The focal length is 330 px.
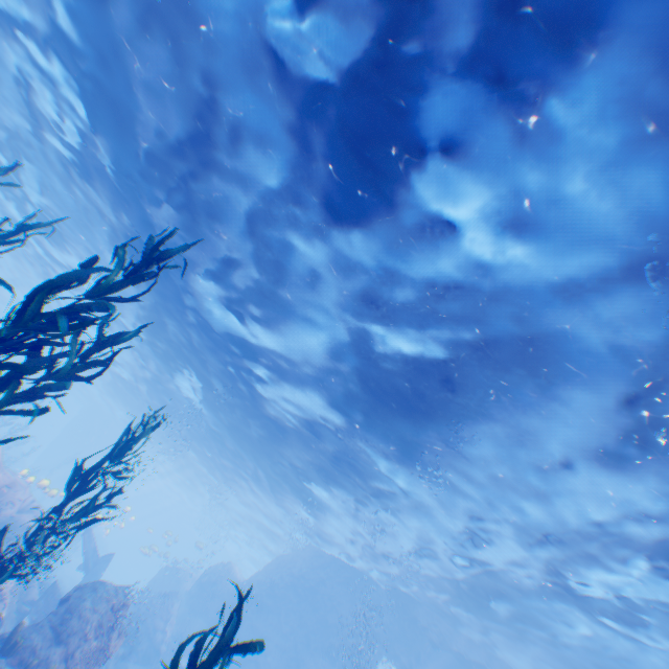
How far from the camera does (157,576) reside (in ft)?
90.4

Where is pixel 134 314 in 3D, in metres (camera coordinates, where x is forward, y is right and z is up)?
(19.36, -11.59, 1.18)

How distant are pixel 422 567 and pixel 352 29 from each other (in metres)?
21.2

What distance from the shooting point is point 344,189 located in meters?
7.61

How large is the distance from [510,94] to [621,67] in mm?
1316

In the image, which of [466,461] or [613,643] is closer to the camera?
[466,461]

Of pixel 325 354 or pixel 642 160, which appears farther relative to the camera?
pixel 325 354

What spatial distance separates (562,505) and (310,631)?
21.2m

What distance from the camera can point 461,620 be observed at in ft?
60.9

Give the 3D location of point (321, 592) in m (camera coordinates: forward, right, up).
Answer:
(23.34, -0.91, -17.98)

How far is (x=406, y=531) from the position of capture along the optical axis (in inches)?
630

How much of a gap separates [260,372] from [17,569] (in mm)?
10275

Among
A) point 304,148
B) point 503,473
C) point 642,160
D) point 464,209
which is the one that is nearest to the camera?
point 642,160

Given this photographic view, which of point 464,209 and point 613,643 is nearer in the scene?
point 464,209

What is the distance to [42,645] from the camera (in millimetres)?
8547

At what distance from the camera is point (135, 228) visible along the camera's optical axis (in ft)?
45.1

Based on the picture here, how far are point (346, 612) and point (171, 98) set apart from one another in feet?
92.8

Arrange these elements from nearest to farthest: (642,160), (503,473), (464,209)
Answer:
(642,160), (464,209), (503,473)

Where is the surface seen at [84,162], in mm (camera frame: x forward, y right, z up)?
(13016, -9741, 6691)

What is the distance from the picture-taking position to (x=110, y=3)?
821cm

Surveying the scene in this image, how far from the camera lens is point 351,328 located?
1008 centimetres

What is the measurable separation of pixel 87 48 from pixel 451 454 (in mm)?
16201

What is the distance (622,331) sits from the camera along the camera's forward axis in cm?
617
